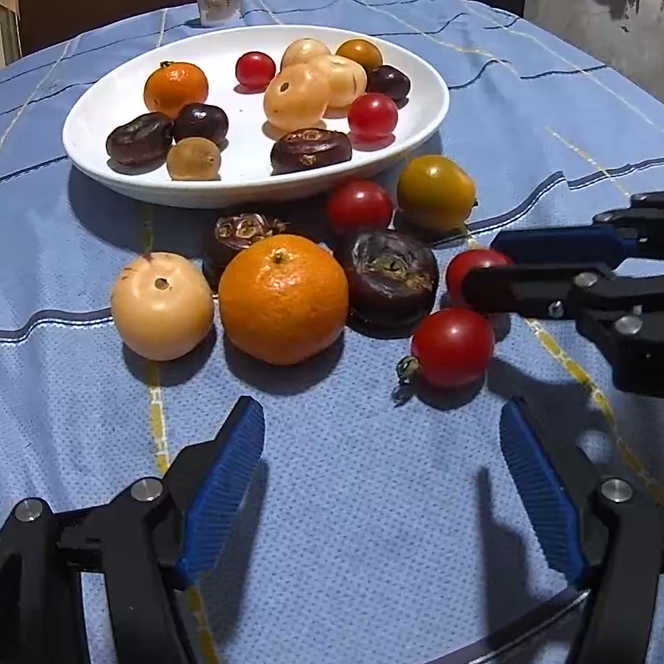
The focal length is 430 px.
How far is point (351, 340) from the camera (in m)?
0.169
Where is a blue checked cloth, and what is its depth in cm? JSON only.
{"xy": [385, 600], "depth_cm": 10.6}
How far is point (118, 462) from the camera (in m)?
0.124
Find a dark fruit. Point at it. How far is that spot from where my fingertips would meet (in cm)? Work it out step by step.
Where the fingertips would meet: at (380, 409), depth ≈ 13.1 cm
Dark fruit: at (388, 268), depth ≈ 17.0 cm
Ahead = object depth - fingertip depth = 17.0 - 13.1 = 3.9 cm
Right of the fingertips ≈ 0.3 cm
Down from the fingertips ≈ -4.6 cm
Total distance = √(ahead² + right² + down²) = √(3.9² + 0.3² + (-4.6)²) = 6.0 cm
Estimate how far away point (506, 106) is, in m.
0.309
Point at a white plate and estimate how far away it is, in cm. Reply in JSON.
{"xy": [114, 100], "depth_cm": 24.8}
